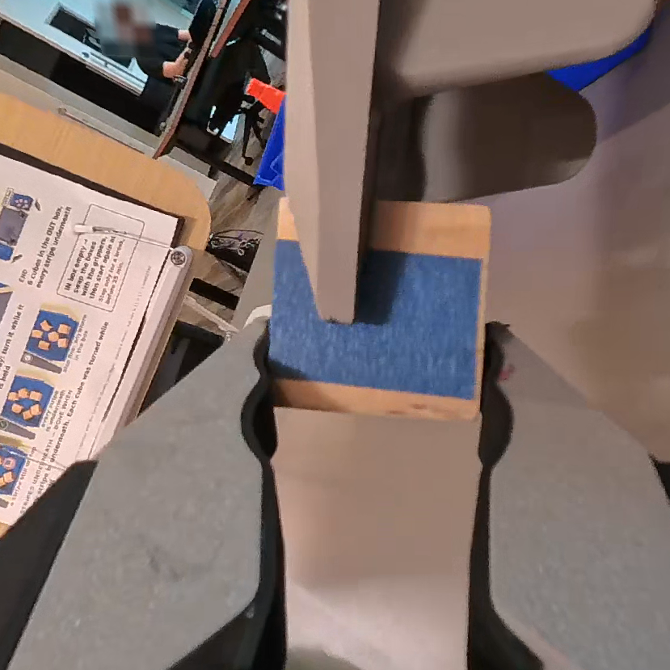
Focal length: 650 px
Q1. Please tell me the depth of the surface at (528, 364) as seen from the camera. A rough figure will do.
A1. Maybe 4 inches.

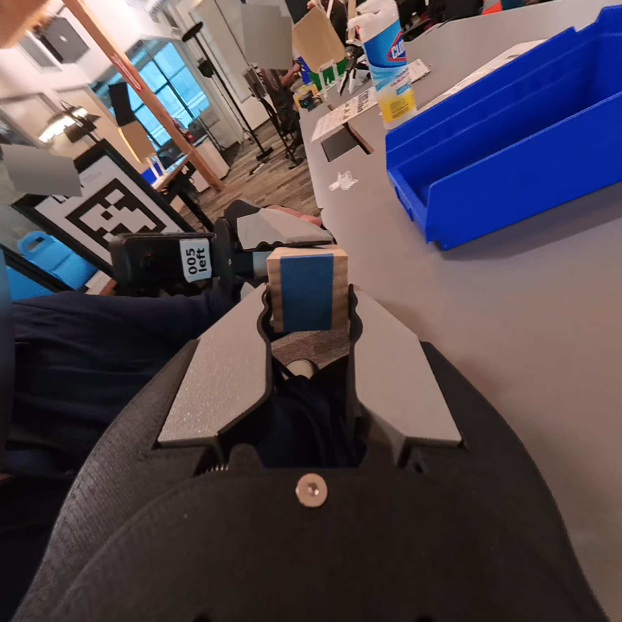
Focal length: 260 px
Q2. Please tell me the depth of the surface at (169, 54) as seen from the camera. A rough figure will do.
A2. Maybe 192 inches.

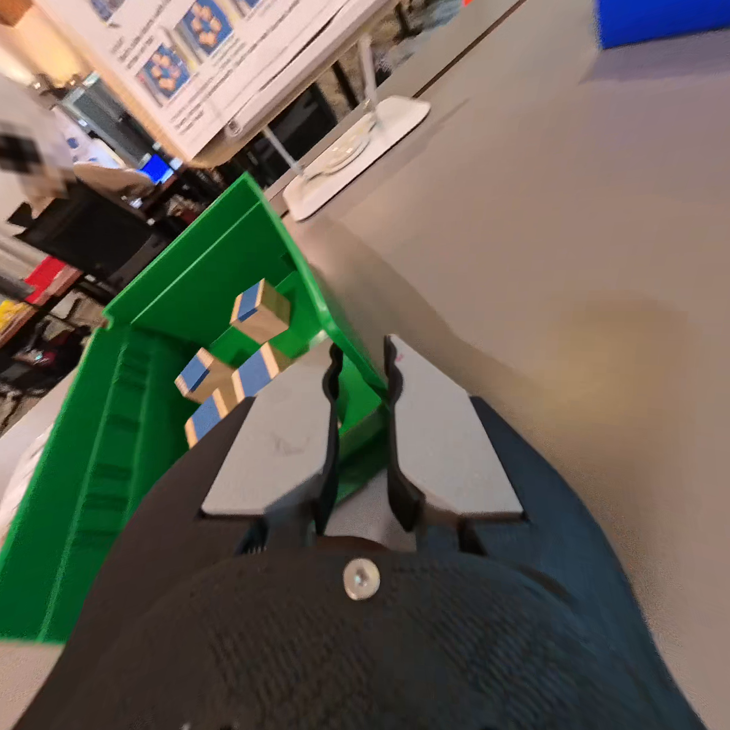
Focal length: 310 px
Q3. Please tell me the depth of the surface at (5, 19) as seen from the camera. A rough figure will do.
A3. Maybe 164 inches.

